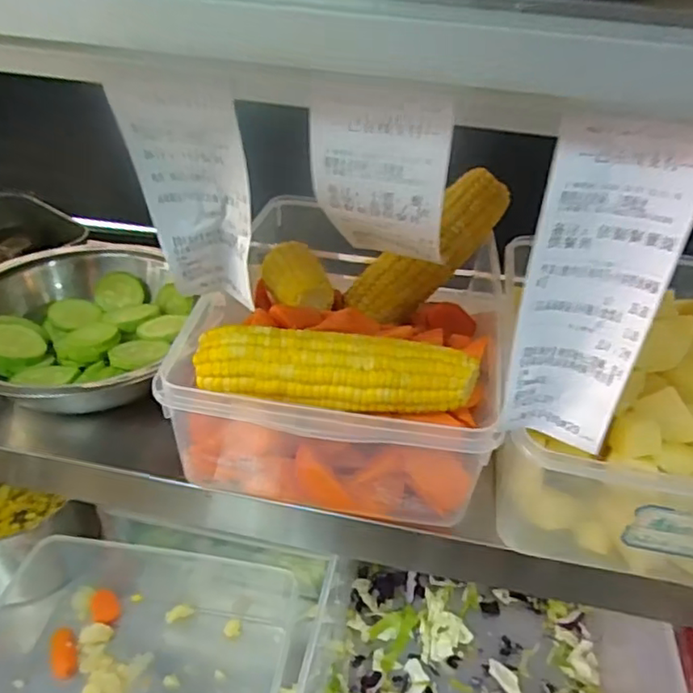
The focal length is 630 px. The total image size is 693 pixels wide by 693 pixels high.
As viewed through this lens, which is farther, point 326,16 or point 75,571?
point 75,571

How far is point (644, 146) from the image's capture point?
0.224 meters

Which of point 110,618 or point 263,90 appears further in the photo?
point 110,618

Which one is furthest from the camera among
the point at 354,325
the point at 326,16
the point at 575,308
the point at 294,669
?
the point at 294,669

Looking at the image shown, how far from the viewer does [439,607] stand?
0.637 metres

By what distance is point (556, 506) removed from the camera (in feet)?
1.254

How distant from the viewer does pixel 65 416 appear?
0.477 meters

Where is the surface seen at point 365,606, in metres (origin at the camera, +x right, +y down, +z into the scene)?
(0.020, 0.269, 0.645)

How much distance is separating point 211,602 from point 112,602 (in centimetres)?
10.0

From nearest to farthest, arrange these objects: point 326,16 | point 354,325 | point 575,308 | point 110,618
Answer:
point 326,16 → point 575,308 → point 354,325 → point 110,618

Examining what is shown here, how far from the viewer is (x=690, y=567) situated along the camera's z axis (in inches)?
13.81

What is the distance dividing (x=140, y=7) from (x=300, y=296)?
0.930 ft

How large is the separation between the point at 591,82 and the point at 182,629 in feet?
2.018

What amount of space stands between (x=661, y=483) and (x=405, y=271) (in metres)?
0.232

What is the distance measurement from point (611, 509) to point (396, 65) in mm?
289

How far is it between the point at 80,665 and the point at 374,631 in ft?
0.929

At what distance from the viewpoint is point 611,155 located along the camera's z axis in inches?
8.99

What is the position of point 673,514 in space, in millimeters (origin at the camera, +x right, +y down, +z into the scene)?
(169, 87, 324)

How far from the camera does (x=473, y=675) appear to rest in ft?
1.972

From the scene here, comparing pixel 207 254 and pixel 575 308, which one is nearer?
pixel 575 308

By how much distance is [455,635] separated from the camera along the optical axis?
62.4 centimetres

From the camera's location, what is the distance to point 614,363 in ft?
0.908

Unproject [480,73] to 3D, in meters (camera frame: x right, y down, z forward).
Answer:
(0.047, -0.094, 0.217)
